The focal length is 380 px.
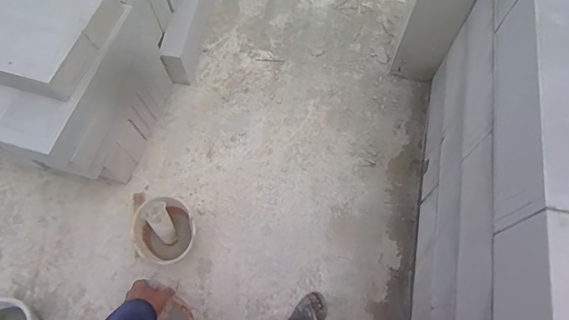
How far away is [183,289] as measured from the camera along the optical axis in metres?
1.484

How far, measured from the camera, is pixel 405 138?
173.5 cm

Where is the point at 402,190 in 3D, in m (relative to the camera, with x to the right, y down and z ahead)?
(0.504, 0.132, 1.622)

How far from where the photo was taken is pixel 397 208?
5.208 feet

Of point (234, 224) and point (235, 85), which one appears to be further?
point (235, 85)

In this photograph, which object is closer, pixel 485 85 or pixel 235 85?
pixel 485 85

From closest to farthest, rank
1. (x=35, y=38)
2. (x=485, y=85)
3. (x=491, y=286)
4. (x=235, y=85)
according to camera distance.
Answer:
(x=491, y=286) < (x=485, y=85) < (x=35, y=38) < (x=235, y=85)

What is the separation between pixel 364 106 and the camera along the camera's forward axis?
178.2 cm

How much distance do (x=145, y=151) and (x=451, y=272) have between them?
4.294 feet

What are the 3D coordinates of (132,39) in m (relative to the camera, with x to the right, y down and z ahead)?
(-0.595, -0.472, 1.523)

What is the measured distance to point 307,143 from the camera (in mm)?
1725

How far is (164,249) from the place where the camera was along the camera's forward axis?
1.466 m

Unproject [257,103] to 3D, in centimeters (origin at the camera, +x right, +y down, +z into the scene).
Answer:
(-12.9, -27.1, 184.2)

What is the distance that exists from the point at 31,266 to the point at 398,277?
1479mm

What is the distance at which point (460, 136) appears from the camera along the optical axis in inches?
49.57

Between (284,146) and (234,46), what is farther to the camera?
(234,46)

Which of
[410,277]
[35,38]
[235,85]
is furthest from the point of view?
[235,85]

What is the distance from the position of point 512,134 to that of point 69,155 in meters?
1.326

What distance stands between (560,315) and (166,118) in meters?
1.630

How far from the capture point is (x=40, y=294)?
1.540 meters

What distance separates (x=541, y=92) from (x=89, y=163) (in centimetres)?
138.8

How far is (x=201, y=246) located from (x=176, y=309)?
0.341 metres

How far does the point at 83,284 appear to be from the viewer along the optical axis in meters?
1.543
